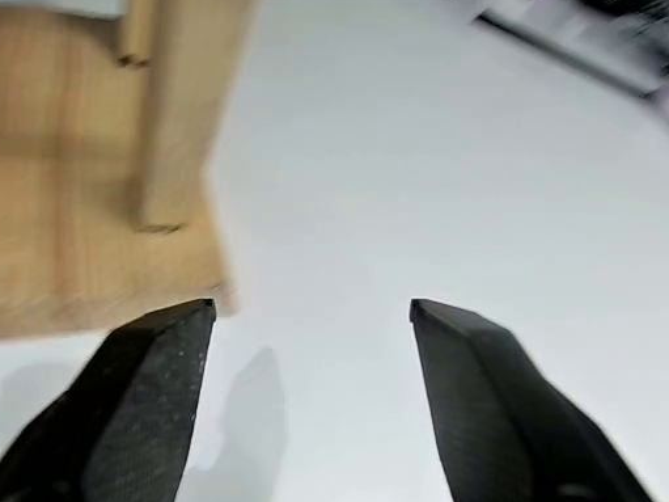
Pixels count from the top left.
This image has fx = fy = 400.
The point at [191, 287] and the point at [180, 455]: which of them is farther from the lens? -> the point at [191, 287]
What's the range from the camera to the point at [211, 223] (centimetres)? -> ~17.3 centimetres
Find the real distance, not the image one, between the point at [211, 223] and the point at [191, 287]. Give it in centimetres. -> ~3.3 centimetres
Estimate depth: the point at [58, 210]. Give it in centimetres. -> ~15.4 centimetres
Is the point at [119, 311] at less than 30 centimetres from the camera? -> yes
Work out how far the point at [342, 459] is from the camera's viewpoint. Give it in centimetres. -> ~13.7 centimetres
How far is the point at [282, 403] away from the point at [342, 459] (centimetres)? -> ~3.0 centimetres
